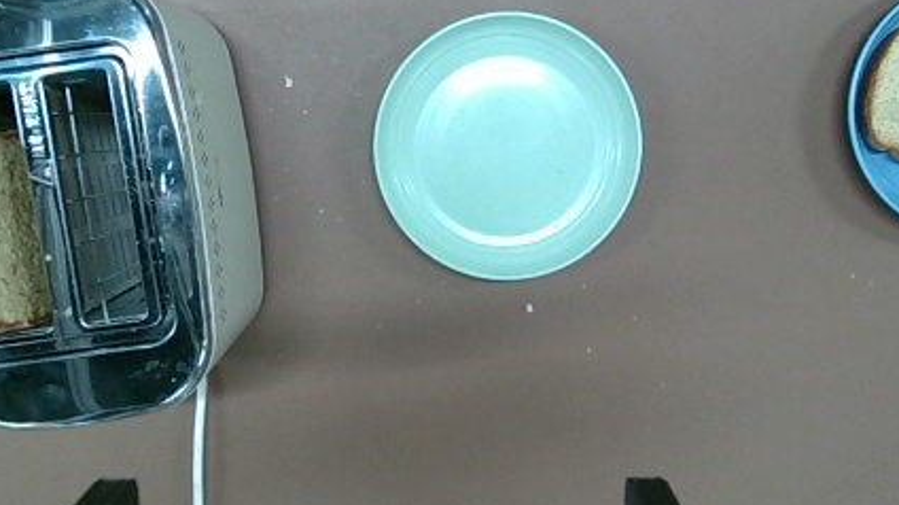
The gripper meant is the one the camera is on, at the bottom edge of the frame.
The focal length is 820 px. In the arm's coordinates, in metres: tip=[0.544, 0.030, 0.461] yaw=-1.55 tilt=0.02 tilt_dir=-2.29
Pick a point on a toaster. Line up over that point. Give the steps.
Toaster: pixel (71, 198)
Going straight down, the gripper lands at: (415, 206)
Gap right in the picture ~ -0.185 m
Gap up in the picture ~ 0.030 m
Picture right, in the arm's axes = (cos(yaw), sin(yaw)) = (cos(-1.55), sin(-1.55)) = (0.021, -1.000)
Picture up, in the arm's axes = (-sin(yaw), cos(yaw)) = (1.000, 0.021)
Move = gap right * picture right + gap up * picture up = -0.185 * (0.021, -1.000) + 0.030 * (1.000, 0.021) = (0.026, 0.186) m
Goal = tip + move = (0.544, 0.030) + (0.026, 0.186) = (0.570, 0.216) m
Length of the move = sqrt(0.026**2 + 0.186**2) = 0.188 m
Lined up before the move (within 0.02 m)? 0.188 >= 0.02, so no
